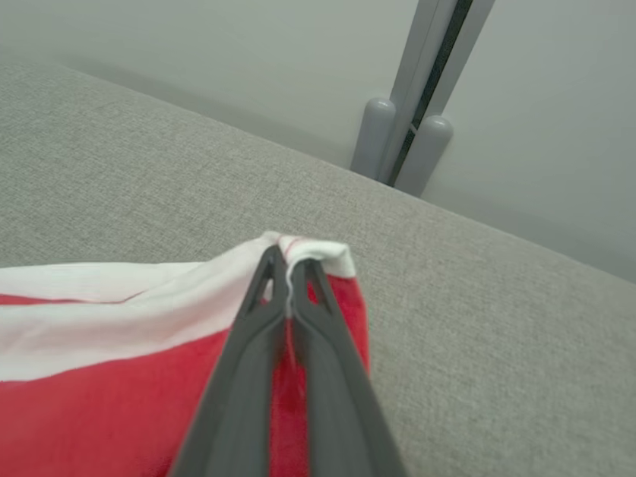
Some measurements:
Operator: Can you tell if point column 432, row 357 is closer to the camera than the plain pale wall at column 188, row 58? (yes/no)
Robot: Yes
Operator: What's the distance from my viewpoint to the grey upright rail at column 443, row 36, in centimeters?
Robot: 38.8 cm
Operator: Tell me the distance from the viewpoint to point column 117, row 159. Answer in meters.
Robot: 0.210 m
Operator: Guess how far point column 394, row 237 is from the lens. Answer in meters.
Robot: 0.204 m
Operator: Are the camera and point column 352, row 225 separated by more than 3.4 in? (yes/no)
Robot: Yes
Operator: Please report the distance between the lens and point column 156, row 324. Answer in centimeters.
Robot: 14.3 cm
